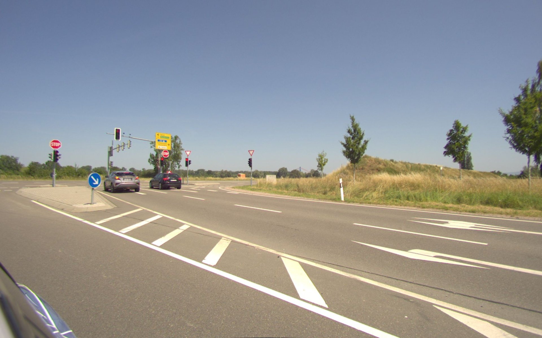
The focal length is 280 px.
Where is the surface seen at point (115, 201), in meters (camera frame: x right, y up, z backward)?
(-7.85, -1.68, -14.61)

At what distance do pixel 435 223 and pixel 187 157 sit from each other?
110ft

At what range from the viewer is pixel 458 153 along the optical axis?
23.8 meters

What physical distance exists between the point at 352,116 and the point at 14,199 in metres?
22.7

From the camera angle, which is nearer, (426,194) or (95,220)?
(95,220)

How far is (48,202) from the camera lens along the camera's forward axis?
13.5 meters

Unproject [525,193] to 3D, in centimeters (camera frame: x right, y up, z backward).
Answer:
(1039, -98, -1132)

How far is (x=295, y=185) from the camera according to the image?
22.2 m

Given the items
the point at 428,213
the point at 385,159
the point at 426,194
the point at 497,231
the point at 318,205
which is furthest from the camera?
the point at 385,159

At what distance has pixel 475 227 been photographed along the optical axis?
23.1 feet

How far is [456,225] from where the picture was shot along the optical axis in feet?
24.0

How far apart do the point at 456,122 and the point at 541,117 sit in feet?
34.4

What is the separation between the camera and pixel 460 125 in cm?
2361

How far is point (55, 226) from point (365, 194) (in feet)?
47.8

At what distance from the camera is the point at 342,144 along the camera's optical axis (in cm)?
2165

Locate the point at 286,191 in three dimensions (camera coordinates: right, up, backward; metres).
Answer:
(1.51, -1.77, -21.54)

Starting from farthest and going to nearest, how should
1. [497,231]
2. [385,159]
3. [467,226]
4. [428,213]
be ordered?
[385,159], [428,213], [467,226], [497,231]

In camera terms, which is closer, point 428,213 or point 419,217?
point 419,217

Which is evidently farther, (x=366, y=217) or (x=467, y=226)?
(x=366, y=217)

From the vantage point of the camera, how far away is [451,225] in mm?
7350

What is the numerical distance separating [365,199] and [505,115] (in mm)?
8501

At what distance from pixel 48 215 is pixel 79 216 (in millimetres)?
1428

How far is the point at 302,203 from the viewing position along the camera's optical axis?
42.9 feet
